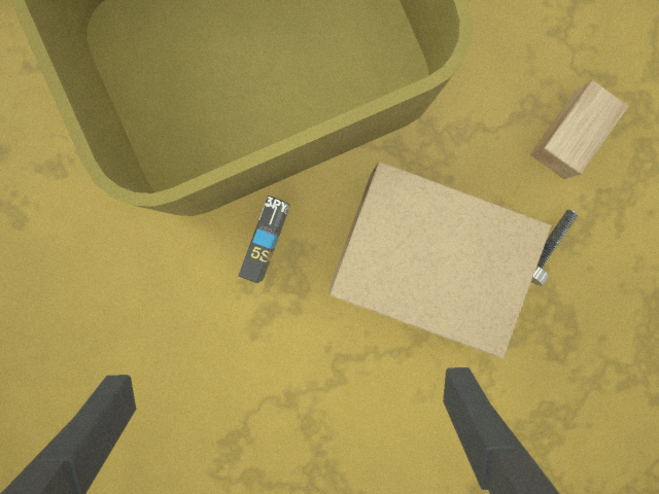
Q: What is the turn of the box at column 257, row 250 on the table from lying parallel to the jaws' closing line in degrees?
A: 69 degrees
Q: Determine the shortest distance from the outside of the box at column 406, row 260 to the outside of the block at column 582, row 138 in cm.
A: 4 cm
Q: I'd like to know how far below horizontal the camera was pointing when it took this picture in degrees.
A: 89 degrees
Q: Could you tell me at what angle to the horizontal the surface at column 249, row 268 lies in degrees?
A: 0 degrees
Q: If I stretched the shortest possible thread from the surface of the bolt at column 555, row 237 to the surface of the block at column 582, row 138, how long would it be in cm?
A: 2 cm
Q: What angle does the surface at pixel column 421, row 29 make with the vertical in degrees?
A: 0 degrees
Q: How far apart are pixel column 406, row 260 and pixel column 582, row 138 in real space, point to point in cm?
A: 14 cm
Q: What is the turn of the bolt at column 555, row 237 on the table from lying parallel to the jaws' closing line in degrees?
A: 55 degrees
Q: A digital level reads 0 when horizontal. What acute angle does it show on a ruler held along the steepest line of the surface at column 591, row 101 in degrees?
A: 0 degrees
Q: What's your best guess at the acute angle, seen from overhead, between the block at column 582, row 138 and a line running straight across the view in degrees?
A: 55 degrees
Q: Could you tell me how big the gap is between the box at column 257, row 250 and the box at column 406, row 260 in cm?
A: 4 cm
